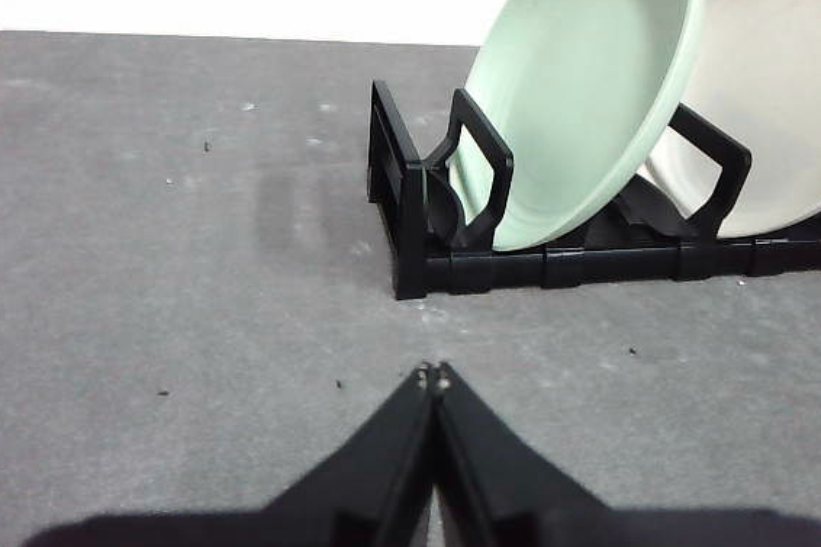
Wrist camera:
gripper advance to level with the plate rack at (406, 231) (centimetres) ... 21.3
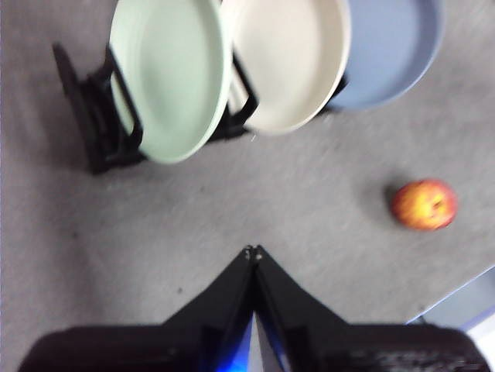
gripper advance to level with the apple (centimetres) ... 31.3
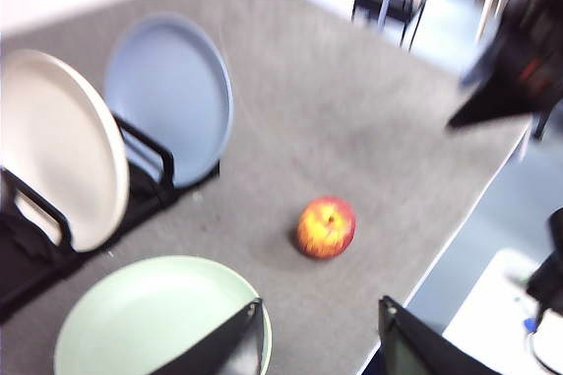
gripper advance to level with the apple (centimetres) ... 37.9
